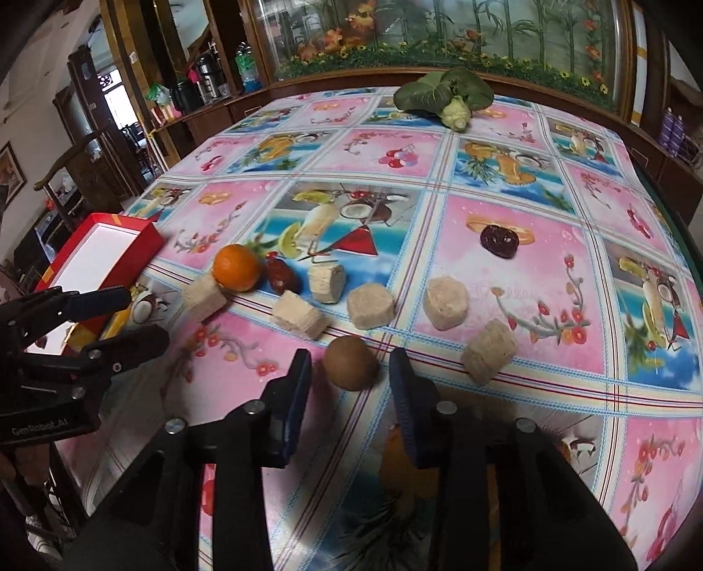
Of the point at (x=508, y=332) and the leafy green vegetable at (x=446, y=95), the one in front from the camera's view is the point at (x=508, y=332).
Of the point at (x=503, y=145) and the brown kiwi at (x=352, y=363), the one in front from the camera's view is the brown kiwi at (x=352, y=363).
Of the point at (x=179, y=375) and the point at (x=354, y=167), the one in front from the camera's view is the point at (x=179, y=375).
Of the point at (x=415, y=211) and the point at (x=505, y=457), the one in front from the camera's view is the point at (x=505, y=457).
